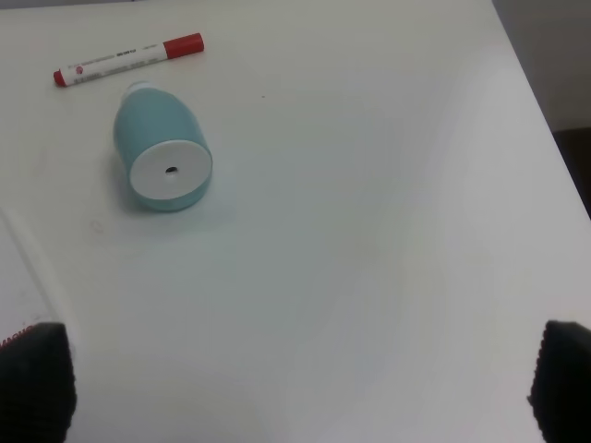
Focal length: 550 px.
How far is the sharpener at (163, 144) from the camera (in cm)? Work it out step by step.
Real size ≈ 5.7 cm
Edge pixels: (122, 159), (200, 131)
Apparent size = sqrt((200 - 122)^2 + (159 - 131)^2) = 83 px
Distance = focal length * real size / apparent size = 550 * 5.7 / 83 = 37.8 cm
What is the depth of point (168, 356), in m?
0.376
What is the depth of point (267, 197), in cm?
45.2
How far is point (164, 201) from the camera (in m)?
0.421
